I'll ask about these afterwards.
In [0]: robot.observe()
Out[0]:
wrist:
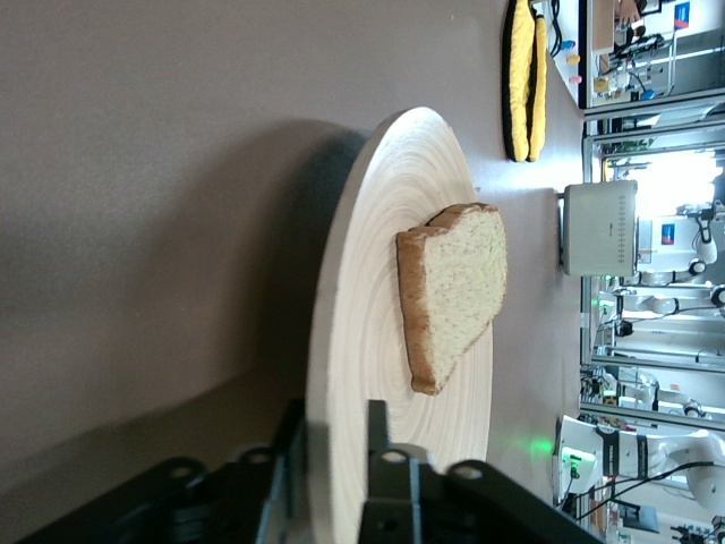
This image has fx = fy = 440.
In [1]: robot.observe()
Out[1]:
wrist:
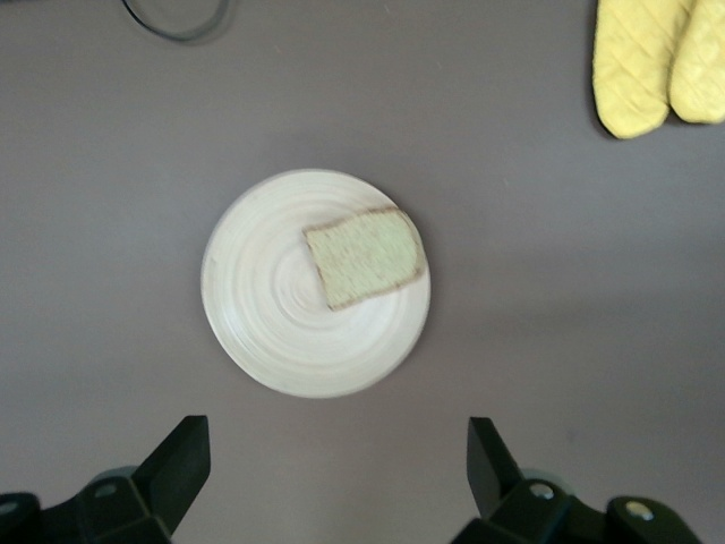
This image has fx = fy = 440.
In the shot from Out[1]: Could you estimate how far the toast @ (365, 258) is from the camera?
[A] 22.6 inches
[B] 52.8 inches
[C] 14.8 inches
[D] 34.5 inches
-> [A] 22.6 inches
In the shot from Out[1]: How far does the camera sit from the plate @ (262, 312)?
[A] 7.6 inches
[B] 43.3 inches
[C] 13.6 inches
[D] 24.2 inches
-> [D] 24.2 inches
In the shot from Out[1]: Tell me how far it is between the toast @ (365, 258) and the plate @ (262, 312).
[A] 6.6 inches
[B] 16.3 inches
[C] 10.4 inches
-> [A] 6.6 inches
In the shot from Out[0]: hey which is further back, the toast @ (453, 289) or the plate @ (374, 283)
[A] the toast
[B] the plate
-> [A] the toast
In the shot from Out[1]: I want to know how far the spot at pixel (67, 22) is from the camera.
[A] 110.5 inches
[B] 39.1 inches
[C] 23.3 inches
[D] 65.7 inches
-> [C] 23.3 inches
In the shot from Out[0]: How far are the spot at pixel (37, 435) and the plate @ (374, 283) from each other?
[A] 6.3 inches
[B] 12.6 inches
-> [A] 6.3 inches
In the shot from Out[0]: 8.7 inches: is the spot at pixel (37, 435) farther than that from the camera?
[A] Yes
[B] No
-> [B] No
